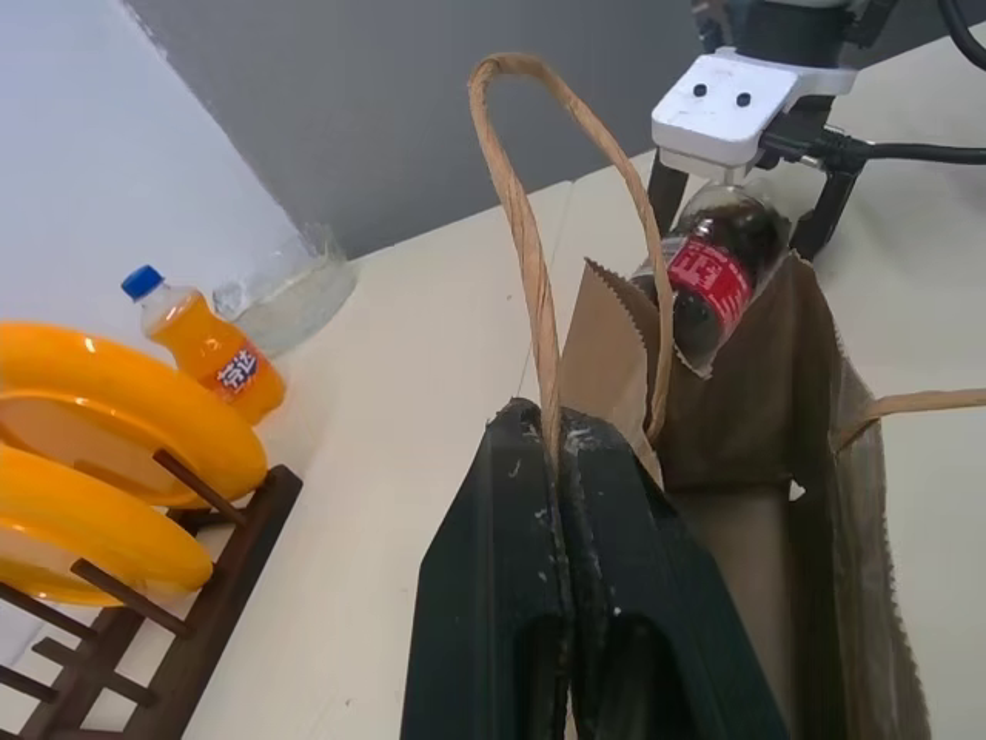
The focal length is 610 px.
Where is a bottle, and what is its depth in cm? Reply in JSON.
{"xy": [210, 350], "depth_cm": 48.4}
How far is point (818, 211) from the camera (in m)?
0.293
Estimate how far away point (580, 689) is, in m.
0.063
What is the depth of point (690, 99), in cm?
24.9
